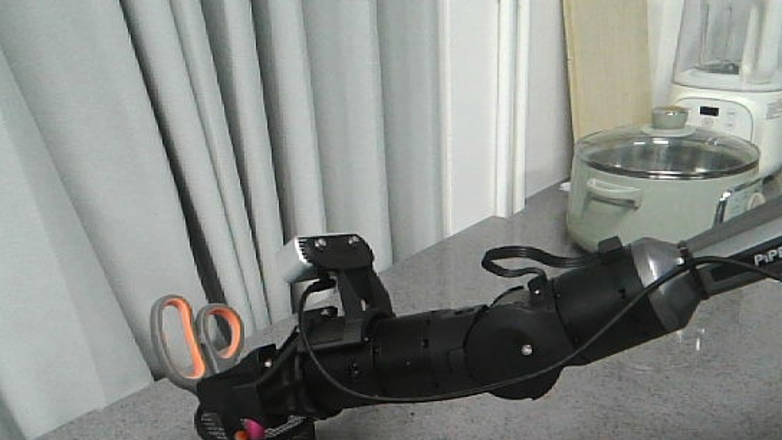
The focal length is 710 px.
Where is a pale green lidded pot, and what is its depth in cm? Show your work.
Location: (666, 179)
Edges: (571, 181), (758, 168)
Apparent span = √((758 − 571)² + (181 − 168)²) = 187 px
True span ≈ 22.7 cm
Distance = focal length × true span / apparent span = 710 × 22.7 / 187 = 86.2 cm
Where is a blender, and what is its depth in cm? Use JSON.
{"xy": [730, 74], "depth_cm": 119.1}
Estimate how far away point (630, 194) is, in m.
0.87
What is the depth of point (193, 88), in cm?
69.7
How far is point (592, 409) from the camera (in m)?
0.67
